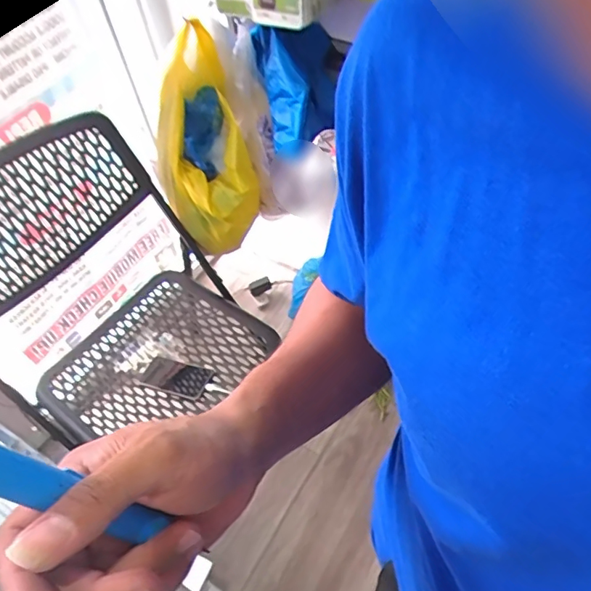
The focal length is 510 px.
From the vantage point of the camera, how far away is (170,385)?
1.42m

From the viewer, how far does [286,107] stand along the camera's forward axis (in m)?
0.99

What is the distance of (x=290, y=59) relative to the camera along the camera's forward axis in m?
0.93

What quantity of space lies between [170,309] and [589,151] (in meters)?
1.15

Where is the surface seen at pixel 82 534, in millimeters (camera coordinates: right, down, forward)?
(-84, 95, 202)

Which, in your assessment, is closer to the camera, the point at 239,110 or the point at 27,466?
the point at 27,466

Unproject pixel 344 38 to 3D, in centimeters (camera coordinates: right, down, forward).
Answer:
(9.6, -50.4, 100.4)

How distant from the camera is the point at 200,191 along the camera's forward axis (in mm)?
1097

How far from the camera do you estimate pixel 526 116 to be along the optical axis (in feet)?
0.59

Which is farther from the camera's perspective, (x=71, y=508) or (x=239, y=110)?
(x=239, y=110)

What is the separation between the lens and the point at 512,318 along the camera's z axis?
0.19 meters

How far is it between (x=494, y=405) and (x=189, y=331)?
105.9 cm

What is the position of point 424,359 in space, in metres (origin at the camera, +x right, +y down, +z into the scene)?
(0.059, 0.029, 0.233)

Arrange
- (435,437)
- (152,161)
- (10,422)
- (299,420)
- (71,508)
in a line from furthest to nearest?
(152,161) > (10,422) > (299,420) > (435,437) > (71,508)

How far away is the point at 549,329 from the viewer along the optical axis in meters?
0.18

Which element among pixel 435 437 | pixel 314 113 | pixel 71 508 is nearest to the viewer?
pixel 71 508

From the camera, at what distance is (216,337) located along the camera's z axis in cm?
116.7

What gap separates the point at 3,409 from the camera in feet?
3.72

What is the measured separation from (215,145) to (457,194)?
3.198 feet

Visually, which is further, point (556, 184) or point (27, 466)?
point (27, 466)

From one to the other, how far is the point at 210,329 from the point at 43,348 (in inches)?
18.40

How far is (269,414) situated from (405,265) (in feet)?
0.44

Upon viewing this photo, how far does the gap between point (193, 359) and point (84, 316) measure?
446 millimetres
